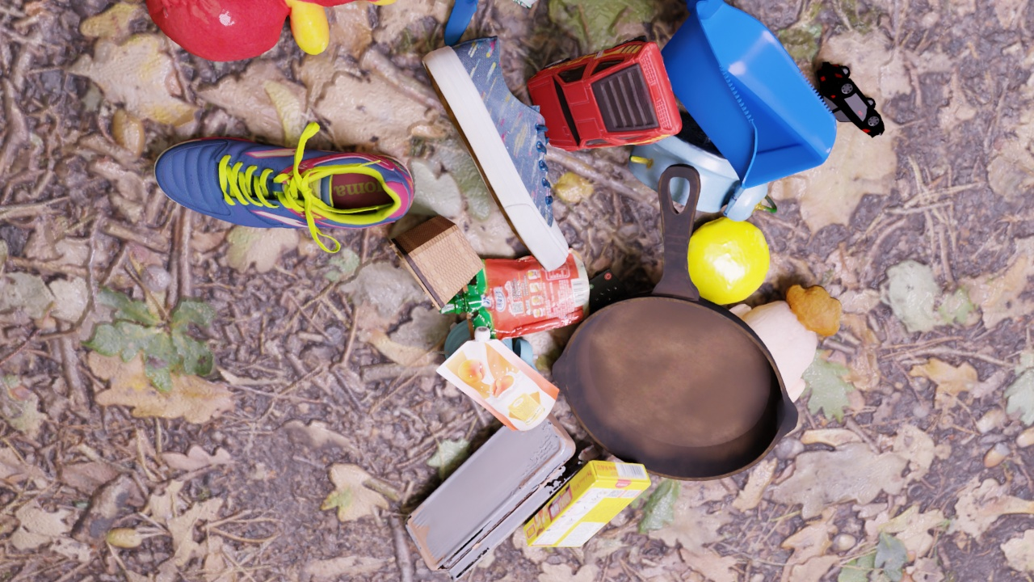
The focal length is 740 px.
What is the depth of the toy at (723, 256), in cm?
77.7
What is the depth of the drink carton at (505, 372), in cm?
76.0
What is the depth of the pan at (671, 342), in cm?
73.5
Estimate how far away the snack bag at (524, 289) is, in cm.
75.8
